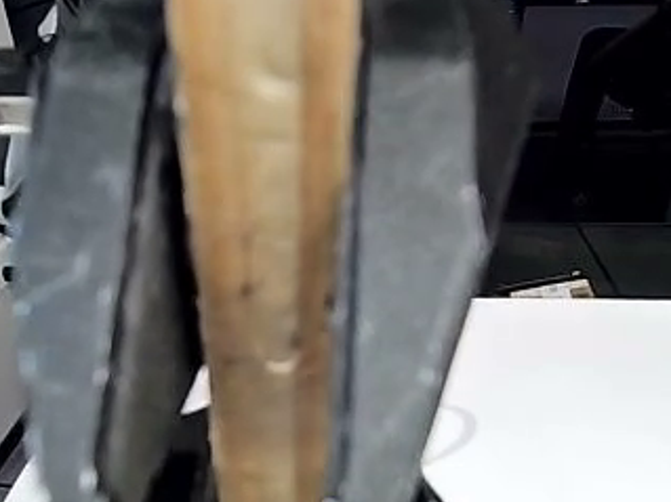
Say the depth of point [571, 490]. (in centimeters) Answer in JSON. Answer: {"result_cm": 39.4}
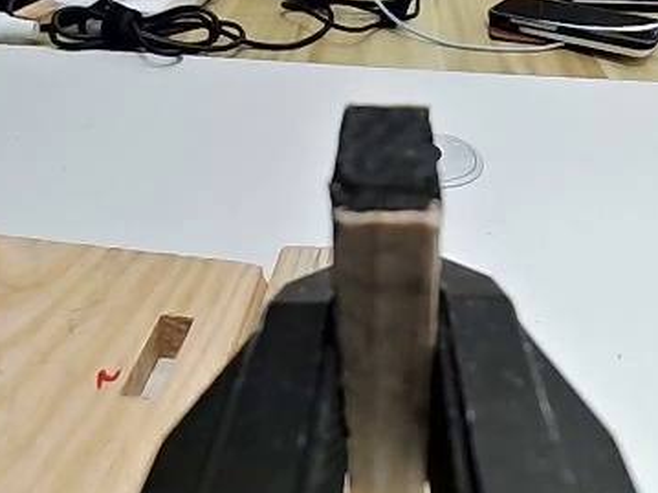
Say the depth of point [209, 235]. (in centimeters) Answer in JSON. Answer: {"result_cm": 29.9}
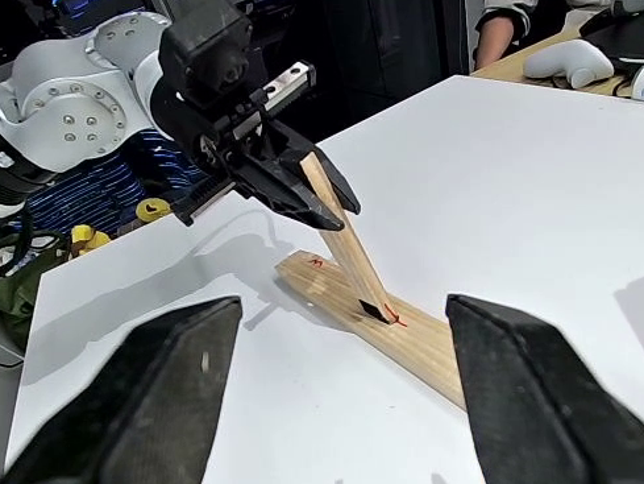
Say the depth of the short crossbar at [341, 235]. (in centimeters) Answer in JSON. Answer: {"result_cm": 23.9}
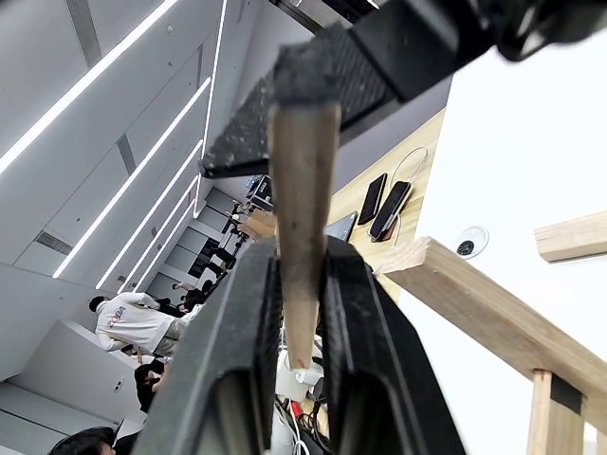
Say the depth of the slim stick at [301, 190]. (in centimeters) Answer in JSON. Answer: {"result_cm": 6.4}
